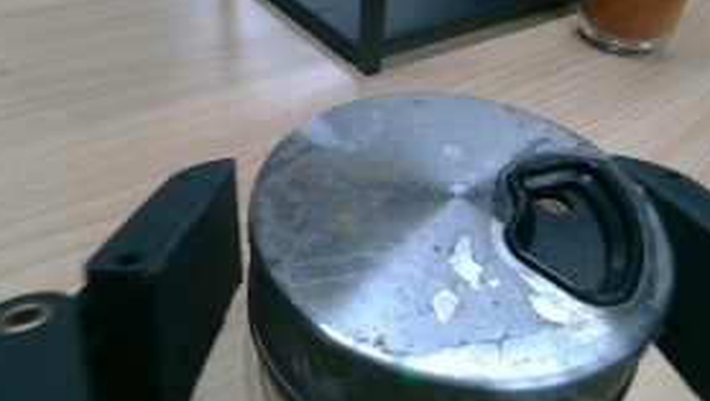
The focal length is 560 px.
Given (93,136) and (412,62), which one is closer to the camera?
(93,136)

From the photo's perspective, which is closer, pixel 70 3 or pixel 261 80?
pixel 261 80

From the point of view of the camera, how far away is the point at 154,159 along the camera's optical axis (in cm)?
26.2

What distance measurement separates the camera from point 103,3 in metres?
0.39

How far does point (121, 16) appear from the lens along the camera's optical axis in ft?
1.23

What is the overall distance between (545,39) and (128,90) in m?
0.27

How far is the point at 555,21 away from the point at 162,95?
281 millimetres

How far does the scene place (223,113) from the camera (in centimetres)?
29.3

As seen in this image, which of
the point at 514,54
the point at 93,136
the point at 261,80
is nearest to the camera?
the point at 93,136

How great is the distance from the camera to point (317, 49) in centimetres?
35.1

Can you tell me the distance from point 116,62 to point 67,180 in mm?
111

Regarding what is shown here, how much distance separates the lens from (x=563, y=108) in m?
0.31

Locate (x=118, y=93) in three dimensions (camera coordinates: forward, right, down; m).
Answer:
(0.304, -0.130, -0.059)

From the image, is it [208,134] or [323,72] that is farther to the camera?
[323,72]

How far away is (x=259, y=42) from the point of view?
0.36 metres

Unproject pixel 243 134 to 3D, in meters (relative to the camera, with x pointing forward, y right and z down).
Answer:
(0.281, -0.056, -0.034)

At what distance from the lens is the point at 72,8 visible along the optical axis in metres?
0.38

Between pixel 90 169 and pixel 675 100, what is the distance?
0.33 metres

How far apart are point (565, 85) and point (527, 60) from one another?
0.03 m

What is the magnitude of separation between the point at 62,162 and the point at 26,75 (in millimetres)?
91

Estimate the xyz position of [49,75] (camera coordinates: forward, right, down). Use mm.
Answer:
(313, -174, -71)

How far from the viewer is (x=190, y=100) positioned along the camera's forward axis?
0.990ft

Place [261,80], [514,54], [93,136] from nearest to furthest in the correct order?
[93,136], [261,80], [514,54]
